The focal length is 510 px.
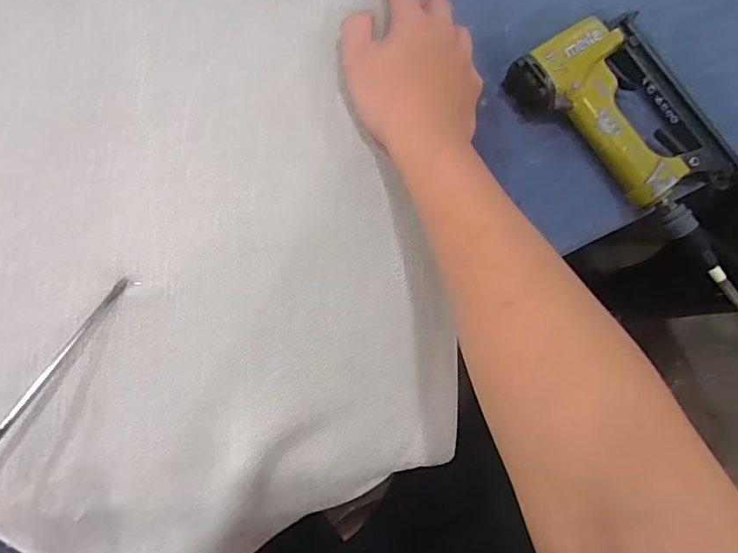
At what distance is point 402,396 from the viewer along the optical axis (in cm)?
35.9

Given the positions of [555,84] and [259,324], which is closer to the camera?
[259,324]

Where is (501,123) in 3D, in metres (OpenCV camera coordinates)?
(0.124, -0.143, 0.476)

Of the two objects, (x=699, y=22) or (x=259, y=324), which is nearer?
(x=259, y=324)

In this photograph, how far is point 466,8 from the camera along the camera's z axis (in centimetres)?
50.2

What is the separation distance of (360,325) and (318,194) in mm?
102

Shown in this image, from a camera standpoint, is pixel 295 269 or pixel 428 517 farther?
pixel 428 517

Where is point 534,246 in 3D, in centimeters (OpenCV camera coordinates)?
(9.2, -1.7, 28.2)

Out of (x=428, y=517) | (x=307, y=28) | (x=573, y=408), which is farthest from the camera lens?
(x=428, y=517)

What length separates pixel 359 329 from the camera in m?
0.360

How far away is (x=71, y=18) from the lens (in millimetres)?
391

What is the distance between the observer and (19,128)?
36.5 cm

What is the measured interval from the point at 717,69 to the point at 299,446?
544 mm

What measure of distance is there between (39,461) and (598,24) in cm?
55.7

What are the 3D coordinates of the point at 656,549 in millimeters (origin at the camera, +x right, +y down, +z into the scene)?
(105, 100, 183)

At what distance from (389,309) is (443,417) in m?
0.089

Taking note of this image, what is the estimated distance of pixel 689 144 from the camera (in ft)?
1.536

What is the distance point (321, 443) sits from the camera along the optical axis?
0.340m

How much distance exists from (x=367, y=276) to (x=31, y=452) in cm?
24.3

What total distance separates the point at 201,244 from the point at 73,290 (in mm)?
88

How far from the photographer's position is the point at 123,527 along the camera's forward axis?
1.034 ft

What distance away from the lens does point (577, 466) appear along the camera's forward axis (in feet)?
0.696

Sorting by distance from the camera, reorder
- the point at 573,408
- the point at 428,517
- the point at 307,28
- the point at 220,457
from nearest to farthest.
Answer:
the point at 573,408 < the point at 220,457 < the point at 307,28 < the point at 428,517
